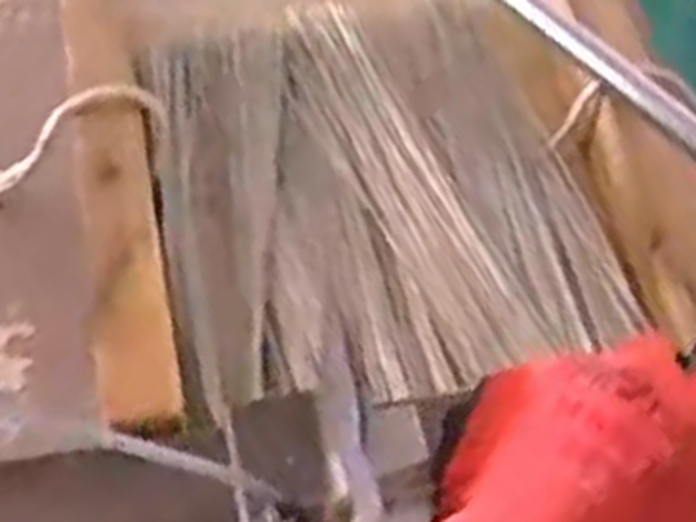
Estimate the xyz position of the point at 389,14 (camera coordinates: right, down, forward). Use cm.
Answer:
(2.2, -12.9, 70.8)

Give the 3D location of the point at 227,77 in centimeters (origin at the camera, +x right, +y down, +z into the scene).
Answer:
(-5.9, -9.0, 66.6)

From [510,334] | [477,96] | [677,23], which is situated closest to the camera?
[510,334]

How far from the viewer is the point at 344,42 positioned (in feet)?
2.266

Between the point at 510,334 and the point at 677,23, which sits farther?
the point at 677,23

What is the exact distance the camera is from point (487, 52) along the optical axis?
68.8 cm

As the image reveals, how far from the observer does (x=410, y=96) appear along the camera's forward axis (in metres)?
0.664

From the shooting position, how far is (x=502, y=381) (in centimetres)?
46.2

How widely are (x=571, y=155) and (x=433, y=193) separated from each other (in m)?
0.076

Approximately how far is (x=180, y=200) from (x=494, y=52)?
0.184 m

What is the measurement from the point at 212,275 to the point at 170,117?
8.8cm

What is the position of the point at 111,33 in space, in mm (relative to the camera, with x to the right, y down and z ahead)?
(-113, -109, 651)

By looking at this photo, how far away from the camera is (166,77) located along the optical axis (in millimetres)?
659

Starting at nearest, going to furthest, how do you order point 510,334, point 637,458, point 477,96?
point 637,458 → point 510,334 → point 477,96

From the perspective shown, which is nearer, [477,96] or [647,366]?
[647,366]

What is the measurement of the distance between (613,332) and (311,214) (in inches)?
5.74

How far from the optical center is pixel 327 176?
2.097 ft

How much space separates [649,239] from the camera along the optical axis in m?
0.595

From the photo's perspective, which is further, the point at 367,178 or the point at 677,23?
the point at 677,23

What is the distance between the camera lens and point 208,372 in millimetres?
571

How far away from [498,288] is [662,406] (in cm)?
16.6

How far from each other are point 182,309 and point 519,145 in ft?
0.612

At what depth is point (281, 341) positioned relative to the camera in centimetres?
58.8
